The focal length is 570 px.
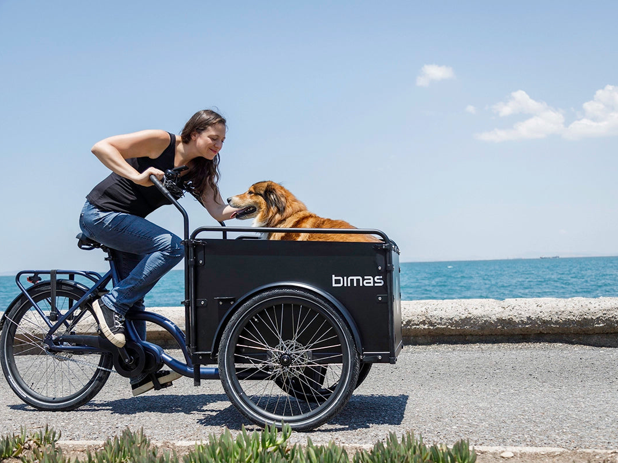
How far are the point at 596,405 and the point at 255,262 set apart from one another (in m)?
2.34

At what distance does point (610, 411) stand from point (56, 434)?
3.24 meters

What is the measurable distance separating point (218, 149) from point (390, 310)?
1.64 m

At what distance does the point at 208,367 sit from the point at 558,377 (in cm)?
283

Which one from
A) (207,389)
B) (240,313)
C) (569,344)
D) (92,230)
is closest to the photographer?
(240,313)

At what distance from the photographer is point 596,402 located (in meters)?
3.66

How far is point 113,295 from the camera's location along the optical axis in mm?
3744

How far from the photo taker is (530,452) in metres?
2.54

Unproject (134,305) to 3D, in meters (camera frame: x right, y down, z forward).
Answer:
(-1.22, 0.52, 3.99)

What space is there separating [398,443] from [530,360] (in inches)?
131

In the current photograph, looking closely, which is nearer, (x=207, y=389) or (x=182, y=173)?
(x=182, y=173)

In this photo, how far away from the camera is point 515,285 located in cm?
5021

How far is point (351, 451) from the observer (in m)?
2.61

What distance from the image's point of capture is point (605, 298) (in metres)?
5.75

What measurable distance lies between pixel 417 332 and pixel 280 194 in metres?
2.00

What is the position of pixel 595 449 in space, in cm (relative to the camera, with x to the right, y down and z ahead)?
(130, 99, 255)

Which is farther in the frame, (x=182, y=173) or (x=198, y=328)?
(x=182, y=173)

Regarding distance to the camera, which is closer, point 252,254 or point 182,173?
point 252,254

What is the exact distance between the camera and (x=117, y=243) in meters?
3.76

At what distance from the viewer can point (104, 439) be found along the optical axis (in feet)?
10.2

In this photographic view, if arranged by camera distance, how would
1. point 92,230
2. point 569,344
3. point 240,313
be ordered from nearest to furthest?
point 240,313 → point 92,230 → point 569,344

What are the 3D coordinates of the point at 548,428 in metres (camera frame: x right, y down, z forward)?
(1.30, 1.07, 3.05)

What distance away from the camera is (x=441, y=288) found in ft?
155
